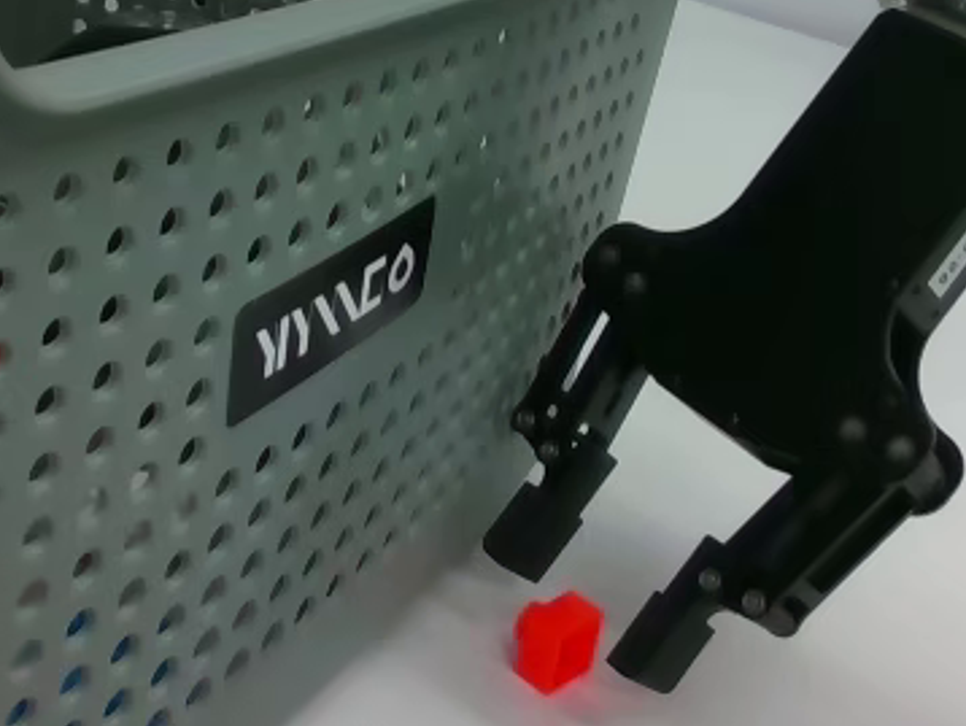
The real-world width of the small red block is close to 1.8 cm.
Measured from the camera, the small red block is 34.7 cm away.
